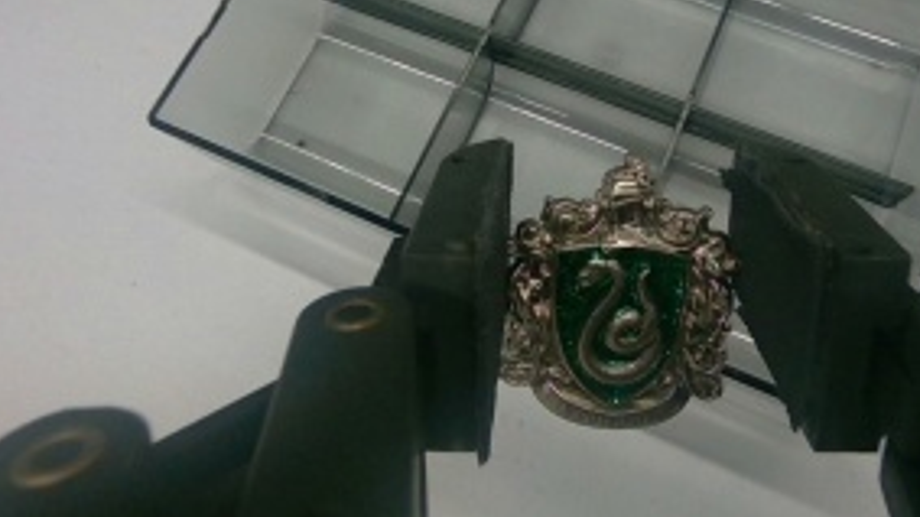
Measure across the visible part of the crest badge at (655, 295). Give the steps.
Actual size ~ 2.8 cm
Edge pixels: (511, 282), (734, 303)
Apparent size = sqrt((734 - 511)**2 + (303 - 282)**2) = 224 px
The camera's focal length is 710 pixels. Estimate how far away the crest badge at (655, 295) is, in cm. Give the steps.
Depth = focal length * actual size / apparent size = 710 * 2.8 / 224 = 8.9 cm
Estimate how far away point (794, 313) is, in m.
0.079
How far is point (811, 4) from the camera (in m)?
0.216
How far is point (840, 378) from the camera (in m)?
0.074
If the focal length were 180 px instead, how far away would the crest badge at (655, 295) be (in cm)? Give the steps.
Depth = focal length * actual size / apparent size = 180 * 2.8 / 224 = 2.2 cm
